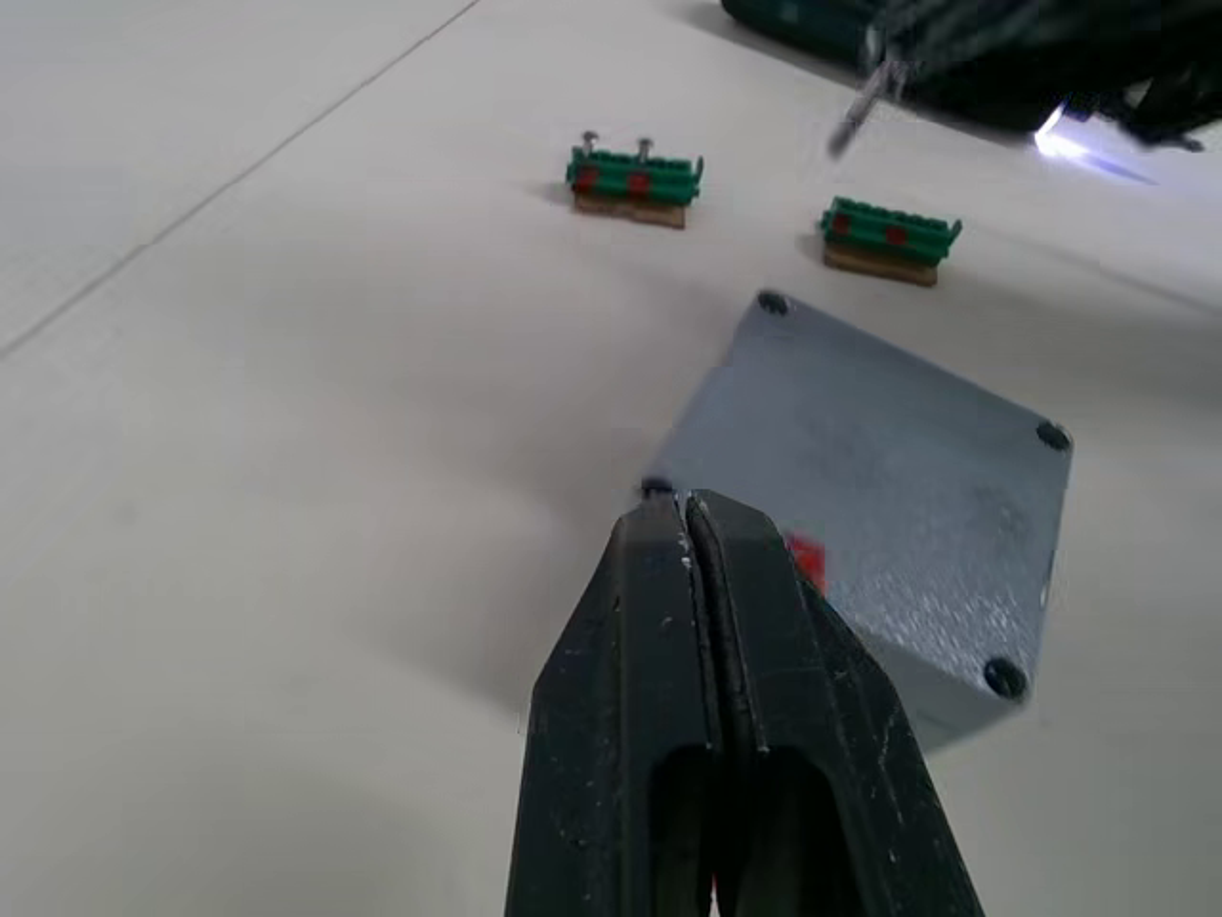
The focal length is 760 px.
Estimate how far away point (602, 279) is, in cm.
25.8
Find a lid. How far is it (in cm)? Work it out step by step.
Location: (898, 480)
Endpoints: (737, 330), (1040, 635)
Span in the image = √((1040 - 737)² + (635 - 330)²) = 430 px
True span ≈ 8.4 cm
Depth = focal length × true span / span in the image = 760 × 8.4 / 430 = 14.8 cm
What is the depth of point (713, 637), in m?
0.068
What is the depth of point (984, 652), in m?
0.131
